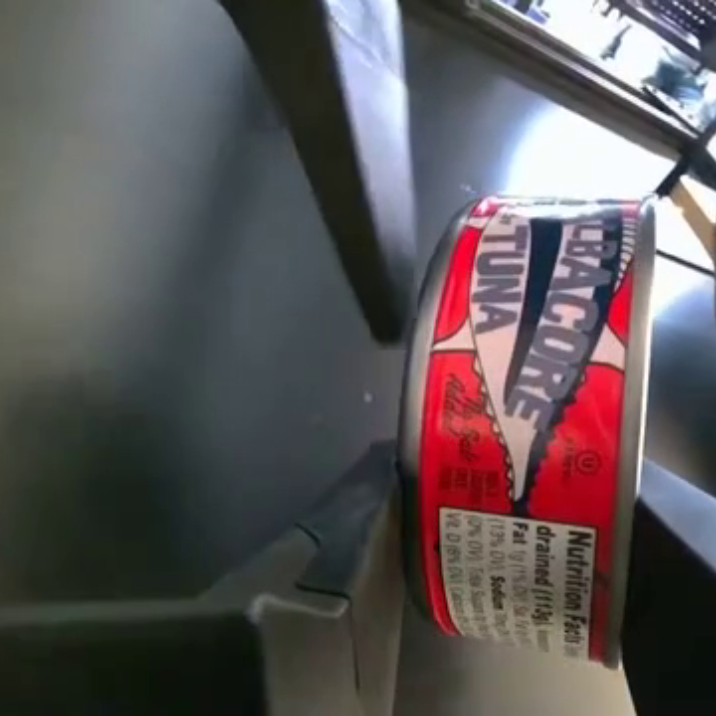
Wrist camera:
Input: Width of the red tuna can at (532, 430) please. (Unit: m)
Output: Roughly 0.03 m
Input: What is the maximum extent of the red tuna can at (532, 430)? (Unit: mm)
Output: Roughly 66 mm
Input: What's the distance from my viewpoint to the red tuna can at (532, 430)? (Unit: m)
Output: Roughly 0.08 m
